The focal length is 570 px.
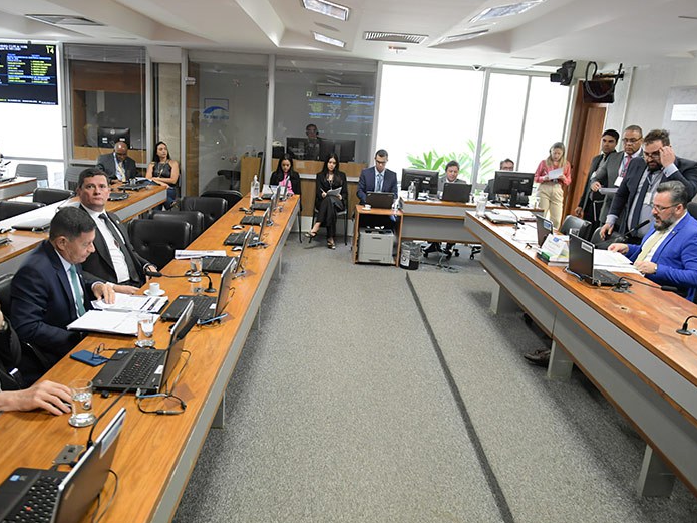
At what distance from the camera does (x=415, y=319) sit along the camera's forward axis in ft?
17.3

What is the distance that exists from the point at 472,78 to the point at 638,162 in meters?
4.42

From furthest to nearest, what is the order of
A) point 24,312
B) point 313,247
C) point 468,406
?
point 313,247 → point 468,406 → point 24,312

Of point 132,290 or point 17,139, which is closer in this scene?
point 132,290

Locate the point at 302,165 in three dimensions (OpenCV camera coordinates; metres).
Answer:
(-0.71, -1.48, 8.72)

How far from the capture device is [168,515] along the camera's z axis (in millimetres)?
1706

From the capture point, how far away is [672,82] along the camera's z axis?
7110 mm

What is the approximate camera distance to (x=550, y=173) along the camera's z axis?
7518 mm

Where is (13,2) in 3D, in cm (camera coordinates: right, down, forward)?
(-329, -254, 546)

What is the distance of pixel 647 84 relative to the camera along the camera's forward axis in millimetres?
7687

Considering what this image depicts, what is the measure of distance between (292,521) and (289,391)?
1.24 metres

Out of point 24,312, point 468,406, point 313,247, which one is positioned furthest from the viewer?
point 313,247

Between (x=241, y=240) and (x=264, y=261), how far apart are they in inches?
14.3

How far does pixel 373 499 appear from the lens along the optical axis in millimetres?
2694

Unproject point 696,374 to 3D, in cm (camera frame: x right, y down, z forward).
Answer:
(144, 47, 242)

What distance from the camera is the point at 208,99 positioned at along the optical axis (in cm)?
876

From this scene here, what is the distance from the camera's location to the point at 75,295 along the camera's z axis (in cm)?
274

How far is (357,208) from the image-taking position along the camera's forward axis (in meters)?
7.22

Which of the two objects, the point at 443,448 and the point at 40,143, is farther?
the point at 40,143

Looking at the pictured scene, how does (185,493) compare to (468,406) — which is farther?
(468,406)

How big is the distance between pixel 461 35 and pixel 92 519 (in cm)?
642

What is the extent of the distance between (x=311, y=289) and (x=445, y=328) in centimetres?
154

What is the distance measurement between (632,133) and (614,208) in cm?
76
